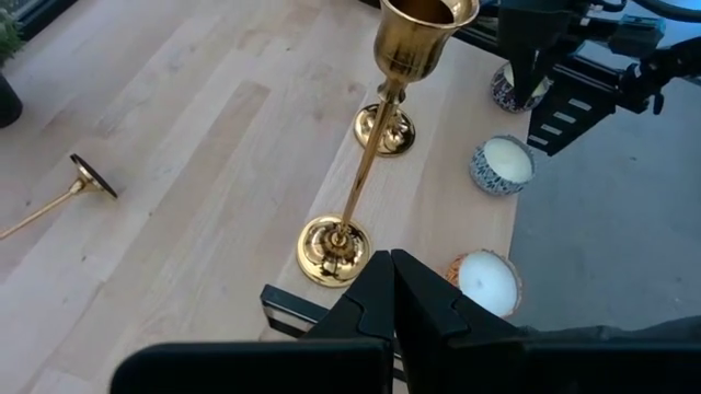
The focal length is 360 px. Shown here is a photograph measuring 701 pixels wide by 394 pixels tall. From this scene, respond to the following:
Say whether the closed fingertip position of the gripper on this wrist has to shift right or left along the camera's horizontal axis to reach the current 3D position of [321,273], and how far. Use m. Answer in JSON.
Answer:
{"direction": "left", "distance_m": 0.037}

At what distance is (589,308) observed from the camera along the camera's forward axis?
1.409 m

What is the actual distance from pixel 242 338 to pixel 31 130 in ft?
1.297

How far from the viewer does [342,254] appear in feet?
1.012

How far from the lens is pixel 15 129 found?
0.462 m

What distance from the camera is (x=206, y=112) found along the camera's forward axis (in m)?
0.526

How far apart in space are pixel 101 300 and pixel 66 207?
0.427 feet

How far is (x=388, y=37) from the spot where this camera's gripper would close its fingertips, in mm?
74

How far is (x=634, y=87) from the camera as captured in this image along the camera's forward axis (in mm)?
670

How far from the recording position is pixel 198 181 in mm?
479

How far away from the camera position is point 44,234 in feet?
1.361

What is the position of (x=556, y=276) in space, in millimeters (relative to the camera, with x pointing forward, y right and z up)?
(1450, 840, -313)

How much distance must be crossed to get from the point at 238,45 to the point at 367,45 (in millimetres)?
228

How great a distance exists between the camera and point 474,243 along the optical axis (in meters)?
0.350

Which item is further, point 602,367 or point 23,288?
point 23,288

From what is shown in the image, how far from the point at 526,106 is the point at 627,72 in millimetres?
458

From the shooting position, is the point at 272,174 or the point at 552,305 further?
the point at 552,305

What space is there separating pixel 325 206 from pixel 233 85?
33.0 centimetres

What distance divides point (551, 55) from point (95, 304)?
55.2 cm

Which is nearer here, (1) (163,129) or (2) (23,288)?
(2) (23,288)

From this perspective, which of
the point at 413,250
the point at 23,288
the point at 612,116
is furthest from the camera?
the point at 612,116

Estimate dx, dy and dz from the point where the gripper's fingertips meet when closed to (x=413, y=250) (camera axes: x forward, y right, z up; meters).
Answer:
(0.225, 0.047, -0.028)

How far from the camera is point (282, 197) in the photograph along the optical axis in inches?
19.33

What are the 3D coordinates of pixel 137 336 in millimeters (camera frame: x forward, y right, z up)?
(389, -239, -151)

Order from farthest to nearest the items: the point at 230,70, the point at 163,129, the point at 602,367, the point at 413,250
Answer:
the point at 230,70 → the point at 163,129 → the point at 413,250 → the point at 602,367

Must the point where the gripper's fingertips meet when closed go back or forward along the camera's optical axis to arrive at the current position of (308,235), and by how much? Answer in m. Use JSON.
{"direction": "forward", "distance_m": 0.207}

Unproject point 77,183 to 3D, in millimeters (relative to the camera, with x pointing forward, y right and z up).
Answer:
(406, -320, 20)
